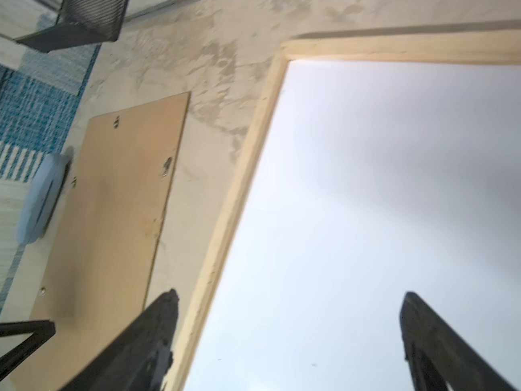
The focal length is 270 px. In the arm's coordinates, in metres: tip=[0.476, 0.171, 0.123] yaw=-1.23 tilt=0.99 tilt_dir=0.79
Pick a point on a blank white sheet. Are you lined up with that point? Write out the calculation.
Blank white sheet: pixel (483, 187)
Spot straight below the gripper: (372, 293)
Offset right in the picture ≈ 0.071 m
Offset up in the picture ≈ 0.054 m
Picture right, in the arm's axes = (cos(yaw), sin(yaw)) = (cos(-1.23), sin(-1.23)) = (0.334, -0.942)
Picture up, in the arm's axes = (-sin(yaw), cos(yaw)) = (0.942, 0.334)
Move = offset right * picture right + offset up * picture up = 0.071 * (0.334, -0.942) + 0.054 * (0.942, 0.334) = (0.075, -0.049) m
Goal = tip + move = (0.476, 0.171) + (0.075, -0.049) = (0.551, 0.122) m
Distance to move = sqrt(0.075^2 + (-0.049)^2) = 0.090 m
Lined up (within 0.02 m)? 0.090 >= 0.02, so no
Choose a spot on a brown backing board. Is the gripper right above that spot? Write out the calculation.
Brown backing board: pixel (96, 281)
Spot straight below the gripper: (372, 293)
Offset right in the picture ≈ -0.369 m
Offset up in the picture ≈ 0.003 m
Picture right, in the arm's axes = (cos(yaw), sin(yaw)) = (cos(-1.23), sin(-1.23)) = (0.334, -0.942)
Picture up, in the arm's axes = (-sin(yaw), cos(yaw)) = (0.942, 0.334)
Move = offset right * picture right + offset up * picture up = -0.369 * (0.334, -0.942) + 0.003 * (0.942, 0.334) = (-0.120, 0.349) m
Goal = tip + move = (0.476, 0.171) + (-0.120, 0.349) = (0.356, 0.520) m
Distance to move = sqrt((-0.120)^2 + 0.349^2) = 0.369 m
Lined up (within 0.02 m)? 0.369 >= 0.02, so no
